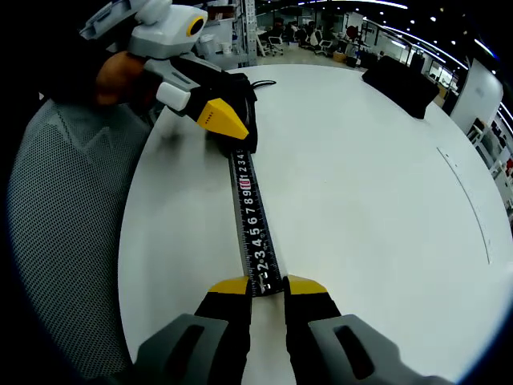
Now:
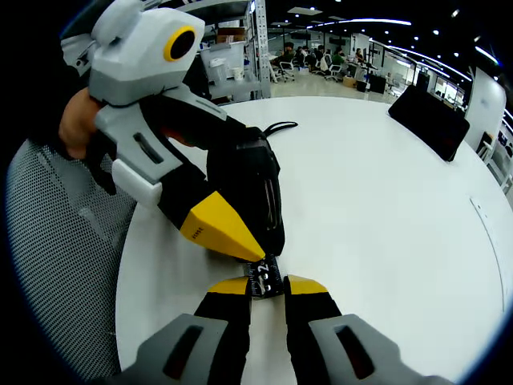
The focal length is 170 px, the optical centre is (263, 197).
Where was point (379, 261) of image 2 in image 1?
[335, 160]
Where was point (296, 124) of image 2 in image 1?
[275, 82]
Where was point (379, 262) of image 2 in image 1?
[335, 161]
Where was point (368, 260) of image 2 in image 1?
[325, 158]
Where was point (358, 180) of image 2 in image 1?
[320, 115]
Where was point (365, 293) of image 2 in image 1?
[324, 179]
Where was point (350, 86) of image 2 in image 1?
[340, 61]
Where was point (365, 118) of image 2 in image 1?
[338, 80]
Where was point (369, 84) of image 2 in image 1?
[360, 60]
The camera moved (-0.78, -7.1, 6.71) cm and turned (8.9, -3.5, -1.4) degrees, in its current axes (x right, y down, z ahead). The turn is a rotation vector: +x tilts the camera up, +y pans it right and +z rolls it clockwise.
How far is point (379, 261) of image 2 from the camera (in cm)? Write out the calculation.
In image 1: (335, 160)
Lens distortion: too large to triangulate
Depth by eye ~ 12.2 cm
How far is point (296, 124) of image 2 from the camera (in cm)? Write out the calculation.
In image 1: (275, 82)
Lens distortion: too large to triangulate
Depth by eye ~ 28.6 cm
